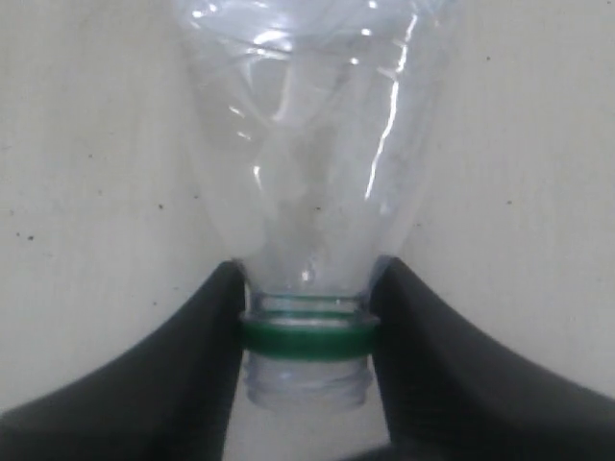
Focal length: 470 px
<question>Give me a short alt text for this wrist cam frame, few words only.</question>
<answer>Gripper holding an upside-down plastic bottle</answer>
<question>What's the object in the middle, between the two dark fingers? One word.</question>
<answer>bottle</answer>
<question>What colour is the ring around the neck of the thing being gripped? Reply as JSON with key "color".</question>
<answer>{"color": "green"}</answer>
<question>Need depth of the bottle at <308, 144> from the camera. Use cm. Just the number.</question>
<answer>14.5</answer>
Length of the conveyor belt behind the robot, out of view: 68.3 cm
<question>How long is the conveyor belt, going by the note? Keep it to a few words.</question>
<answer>68.3 cm</answer>
